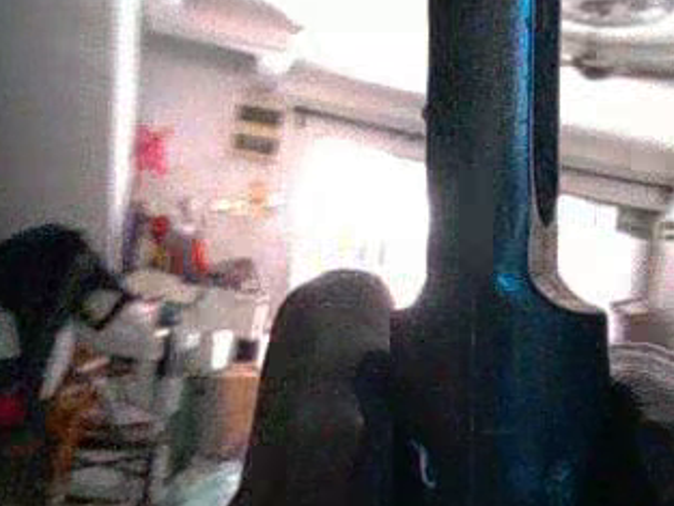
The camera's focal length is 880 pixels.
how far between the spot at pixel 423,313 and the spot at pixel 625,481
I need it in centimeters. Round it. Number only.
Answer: 2
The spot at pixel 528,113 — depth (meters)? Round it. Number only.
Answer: 0.08
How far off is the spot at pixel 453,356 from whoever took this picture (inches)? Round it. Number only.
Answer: 3
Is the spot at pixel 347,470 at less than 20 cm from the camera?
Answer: yes
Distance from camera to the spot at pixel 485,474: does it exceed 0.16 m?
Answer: no
